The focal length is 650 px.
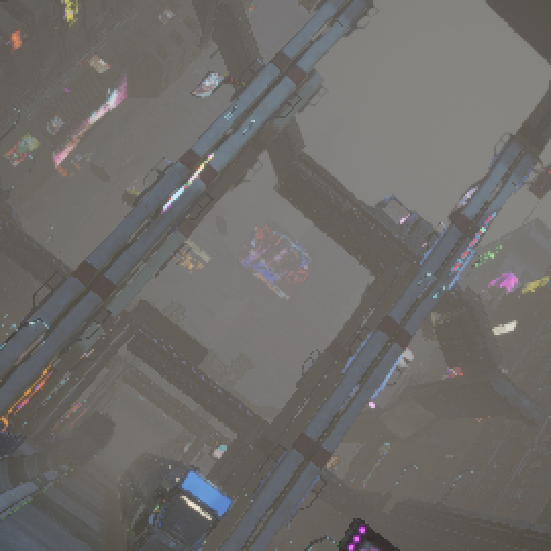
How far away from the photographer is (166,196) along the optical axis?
127ft

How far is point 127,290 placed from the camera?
156 ft

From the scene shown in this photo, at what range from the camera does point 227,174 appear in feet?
169

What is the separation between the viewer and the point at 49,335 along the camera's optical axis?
35.3 meters

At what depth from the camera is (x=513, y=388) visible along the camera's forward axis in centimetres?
5428

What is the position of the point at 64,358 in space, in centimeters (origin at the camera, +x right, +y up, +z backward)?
(-1418, -594, -4542)

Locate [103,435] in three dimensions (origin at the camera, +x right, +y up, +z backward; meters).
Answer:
(-15.23, -14.74, -58.82)

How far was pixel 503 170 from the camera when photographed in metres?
44.6

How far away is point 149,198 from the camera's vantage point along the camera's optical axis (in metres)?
38.4

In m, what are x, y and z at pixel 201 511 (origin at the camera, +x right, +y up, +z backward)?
(-3.31, -10.93, -29.25)

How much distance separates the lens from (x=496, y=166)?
44.6 metres

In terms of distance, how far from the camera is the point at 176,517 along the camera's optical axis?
30340mm
